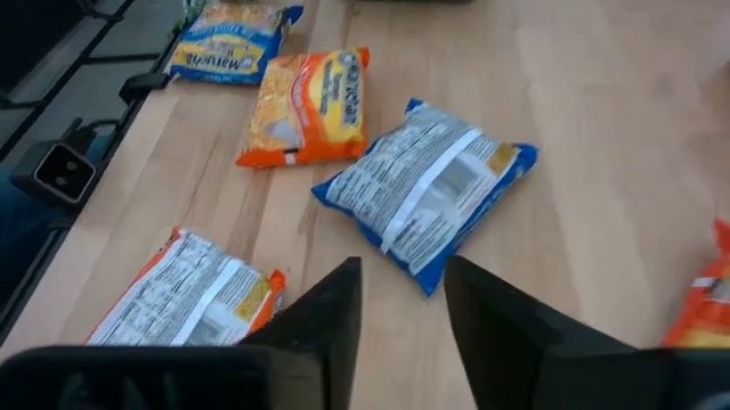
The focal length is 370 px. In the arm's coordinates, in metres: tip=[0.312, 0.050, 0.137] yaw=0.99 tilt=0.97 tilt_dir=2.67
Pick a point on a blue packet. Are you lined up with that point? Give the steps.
Blue packet: pixel (428, 194)
Spot straight below the gripper: (422, 368)
Offset right in the image ≈ 0.013 m
Offset up in the image ≈ 0.101 m
Image right, in the arm's axes = (cos(yaw), sin(yaw)) = (cos(0.99), sin(0.99)) = (0.549, 0.836)
Image up, in the arm's axes = (-sin(yaw), cos(yaw)) = (-0.836, 0.549)
Move = offset right × image right + offset up × image up = 0.013 × (0.549, 0.836) + 0.101 × (-0.836, 0.549) = (-0.077, 0.066) m
Goal = tip + move = (0.312, 0.050) + (-0.077, 0.066) = (0.235, 0.116) m
Length of the move = √((-0.077)² + 0.066²) = 0.101 m
Lined up (within 0.02 m)? 0.101 ≥ 0.02, so no
